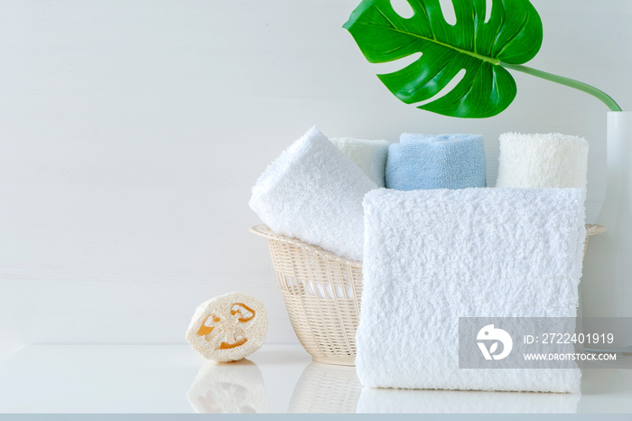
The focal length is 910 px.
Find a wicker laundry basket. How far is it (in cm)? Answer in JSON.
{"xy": [323, 295], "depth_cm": 81.4}
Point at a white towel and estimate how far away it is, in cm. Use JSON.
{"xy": [464, 281], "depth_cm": 72.0}
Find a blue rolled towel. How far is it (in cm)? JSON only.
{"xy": [436, 162], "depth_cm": 85.4}
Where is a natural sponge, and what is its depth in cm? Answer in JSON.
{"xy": [227, 327], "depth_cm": 83.7}
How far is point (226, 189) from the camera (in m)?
0.946
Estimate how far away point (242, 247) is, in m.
0.949
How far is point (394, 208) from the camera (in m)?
0.733
